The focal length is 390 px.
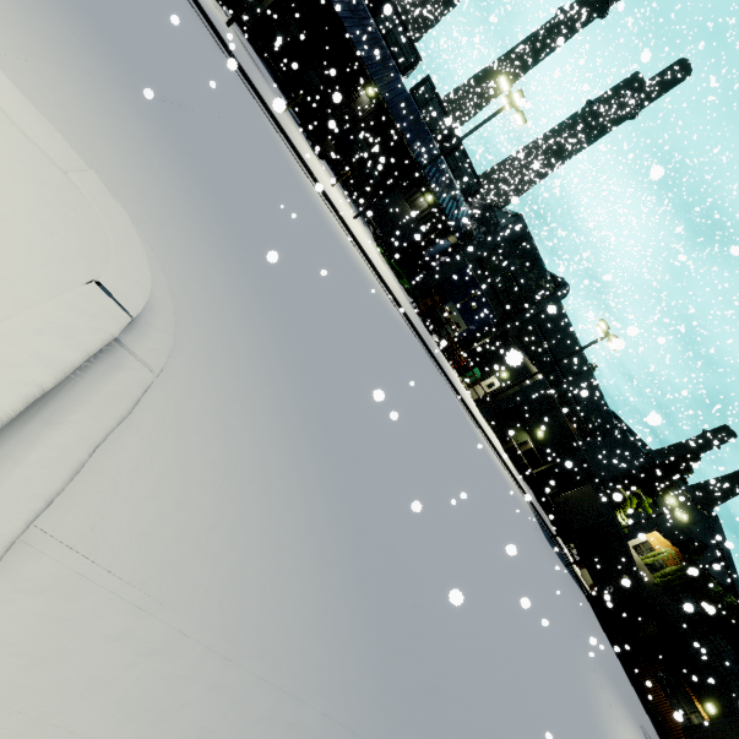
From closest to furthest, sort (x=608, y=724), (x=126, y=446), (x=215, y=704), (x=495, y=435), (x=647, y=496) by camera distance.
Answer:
1. (x=215, y=704)
2. (x=126, y=446)
3. (x=608, y=724)
4. (x=495, y=435)
5. (x=647, y=496)

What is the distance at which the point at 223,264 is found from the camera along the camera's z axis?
508 cm

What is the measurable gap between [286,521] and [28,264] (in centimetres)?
256

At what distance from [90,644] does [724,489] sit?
73431 millimetres

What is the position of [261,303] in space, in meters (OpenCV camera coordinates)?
(-1.50, -0.92, 5.46)

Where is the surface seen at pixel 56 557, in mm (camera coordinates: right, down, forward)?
(-1477, 886, 1828)

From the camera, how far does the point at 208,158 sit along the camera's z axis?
6.81 metres

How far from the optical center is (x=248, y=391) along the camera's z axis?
3.99 m

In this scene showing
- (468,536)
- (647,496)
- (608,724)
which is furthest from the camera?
(647,496)

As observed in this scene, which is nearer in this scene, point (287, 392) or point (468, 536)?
point (287, 392)

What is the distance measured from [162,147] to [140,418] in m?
4.46

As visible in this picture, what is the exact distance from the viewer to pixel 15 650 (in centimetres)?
153

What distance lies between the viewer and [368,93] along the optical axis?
32.1 meters

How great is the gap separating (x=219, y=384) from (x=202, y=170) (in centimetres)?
436

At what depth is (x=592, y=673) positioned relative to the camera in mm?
13082

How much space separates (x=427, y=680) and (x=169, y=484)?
11.3ft

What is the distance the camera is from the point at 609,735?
10.3m

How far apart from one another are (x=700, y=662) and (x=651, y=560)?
7518 mm

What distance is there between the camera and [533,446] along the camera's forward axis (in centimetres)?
3060

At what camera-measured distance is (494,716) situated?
194 inches

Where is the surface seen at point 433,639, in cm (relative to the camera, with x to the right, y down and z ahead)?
(75, 320, 461)

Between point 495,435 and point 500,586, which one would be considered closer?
point 500,586
